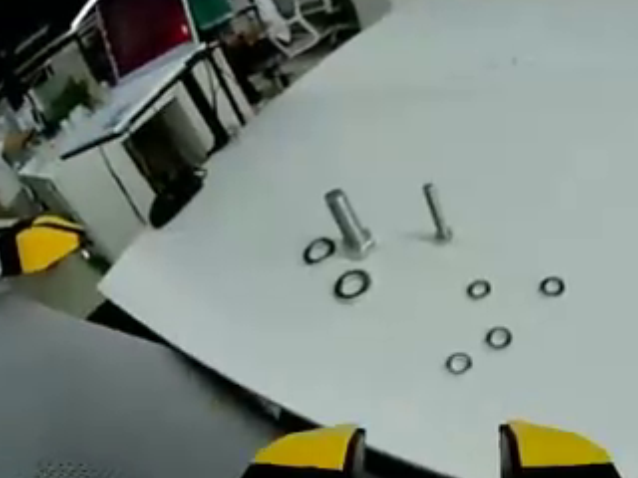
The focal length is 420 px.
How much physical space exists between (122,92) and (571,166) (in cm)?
88.4

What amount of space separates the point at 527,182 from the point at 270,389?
0.307 metres

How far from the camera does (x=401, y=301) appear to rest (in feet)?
1.113

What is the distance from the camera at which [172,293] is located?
0.503m

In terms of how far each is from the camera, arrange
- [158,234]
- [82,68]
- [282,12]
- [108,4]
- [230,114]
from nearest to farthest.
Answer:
[158,234] < [108,4] < [230,114] < [282,12] < [82,68]

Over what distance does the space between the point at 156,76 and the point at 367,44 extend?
48.5 centimetres

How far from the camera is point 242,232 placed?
52.6cm

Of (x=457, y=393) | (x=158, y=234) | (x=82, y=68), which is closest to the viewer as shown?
(x=457, y=393)

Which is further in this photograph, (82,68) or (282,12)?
(82,68)

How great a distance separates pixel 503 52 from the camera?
2.024 feet

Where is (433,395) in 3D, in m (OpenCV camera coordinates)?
(0.075, 0.108, 0.268)

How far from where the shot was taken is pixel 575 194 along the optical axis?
33.4 cm

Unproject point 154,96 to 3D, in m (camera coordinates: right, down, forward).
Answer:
(-0.302, -0.247, 0.683)

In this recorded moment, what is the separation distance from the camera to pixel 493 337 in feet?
0.911

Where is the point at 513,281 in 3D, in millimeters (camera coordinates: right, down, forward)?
(150, 34, 302)

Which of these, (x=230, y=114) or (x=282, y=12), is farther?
(x=282, y=12)

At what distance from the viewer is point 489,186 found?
0.392m

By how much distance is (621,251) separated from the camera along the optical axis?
0.888 ft

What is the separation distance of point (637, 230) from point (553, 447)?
0.969 feet

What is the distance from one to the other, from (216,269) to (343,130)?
0.279 m

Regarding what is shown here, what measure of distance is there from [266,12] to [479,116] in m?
2.416

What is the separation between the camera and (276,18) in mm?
2497

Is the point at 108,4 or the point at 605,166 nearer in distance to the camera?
the point at 605,166
